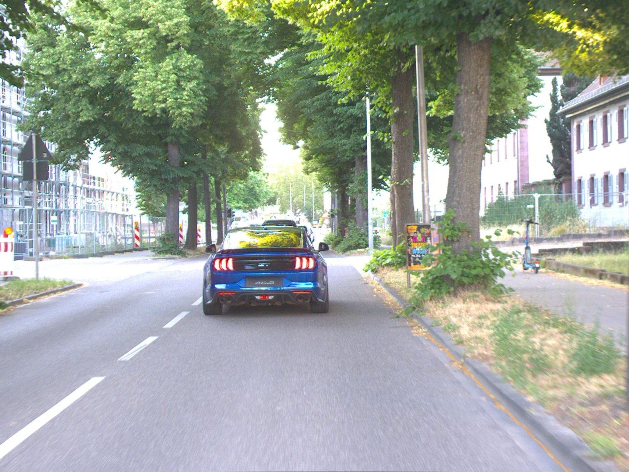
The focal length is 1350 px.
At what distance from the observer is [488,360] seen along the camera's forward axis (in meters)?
13.4

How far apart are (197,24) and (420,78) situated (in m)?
24.2

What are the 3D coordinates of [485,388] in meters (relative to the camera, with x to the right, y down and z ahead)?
(1.54, 1.37, 12.13)

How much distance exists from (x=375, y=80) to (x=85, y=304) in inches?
357

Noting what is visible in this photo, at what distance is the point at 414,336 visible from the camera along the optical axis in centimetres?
1750

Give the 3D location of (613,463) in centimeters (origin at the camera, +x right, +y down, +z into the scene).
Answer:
(173, 131, 777)

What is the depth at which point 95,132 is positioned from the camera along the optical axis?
59207mm

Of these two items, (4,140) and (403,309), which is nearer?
(403,309)

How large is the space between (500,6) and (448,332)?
4.68 m

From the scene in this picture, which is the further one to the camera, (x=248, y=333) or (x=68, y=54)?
(x=68, y=54)

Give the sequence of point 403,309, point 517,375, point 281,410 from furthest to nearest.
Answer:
point 403,309 > point 517,375 > point 281,410

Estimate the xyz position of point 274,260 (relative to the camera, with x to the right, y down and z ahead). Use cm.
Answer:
(-57, 36, 1941)

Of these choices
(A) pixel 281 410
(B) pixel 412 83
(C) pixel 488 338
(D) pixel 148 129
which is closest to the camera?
(A) pixel 281 410

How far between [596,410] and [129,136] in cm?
5112

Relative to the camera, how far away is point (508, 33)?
18.7m

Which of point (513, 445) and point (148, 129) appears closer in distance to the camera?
point (513, 445)

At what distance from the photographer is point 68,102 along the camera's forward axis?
60.6 meters

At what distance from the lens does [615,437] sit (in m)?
8.63

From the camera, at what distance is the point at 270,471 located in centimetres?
832

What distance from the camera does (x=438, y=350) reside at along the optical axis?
51.5 feet

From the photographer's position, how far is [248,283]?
19.3 m

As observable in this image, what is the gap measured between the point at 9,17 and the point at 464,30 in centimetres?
837

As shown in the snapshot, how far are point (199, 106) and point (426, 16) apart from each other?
115 ft
